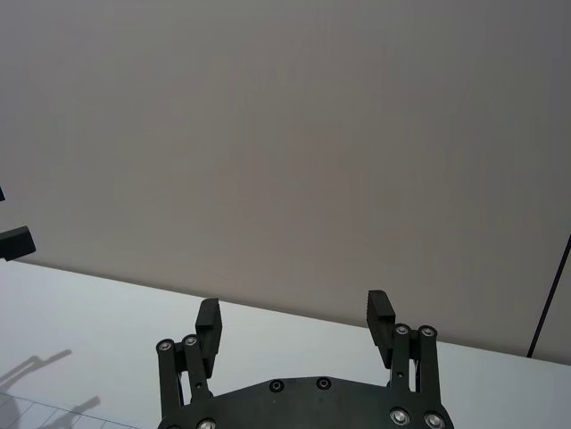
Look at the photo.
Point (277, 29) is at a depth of 340 mm.
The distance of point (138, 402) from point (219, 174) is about 251 mm.
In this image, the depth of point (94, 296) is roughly 477 mm.
